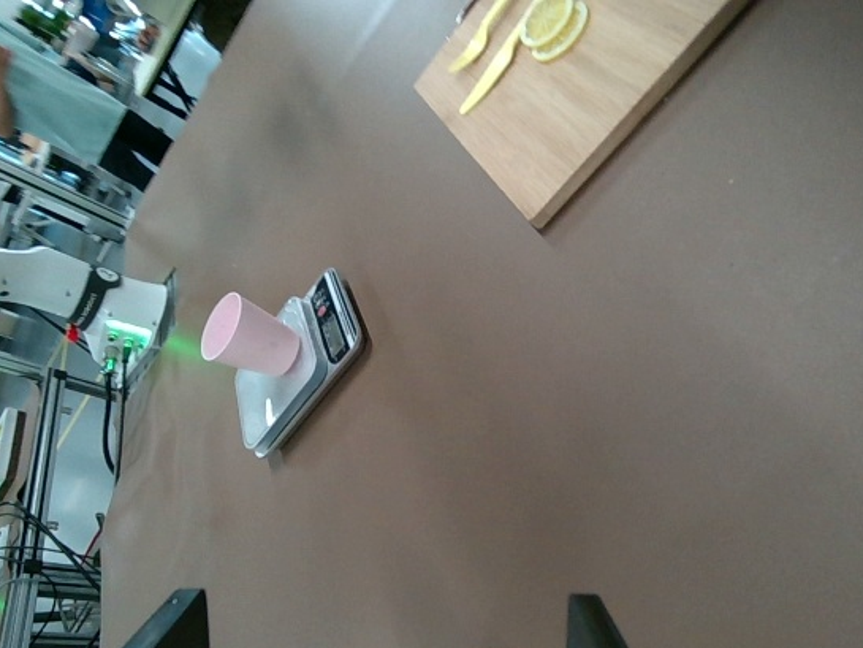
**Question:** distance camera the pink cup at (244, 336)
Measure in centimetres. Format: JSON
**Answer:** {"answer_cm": 62.2}

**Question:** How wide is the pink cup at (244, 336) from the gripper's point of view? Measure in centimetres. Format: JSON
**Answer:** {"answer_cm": 6.5}

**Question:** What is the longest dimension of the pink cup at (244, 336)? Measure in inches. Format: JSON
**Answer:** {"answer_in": 4.1}

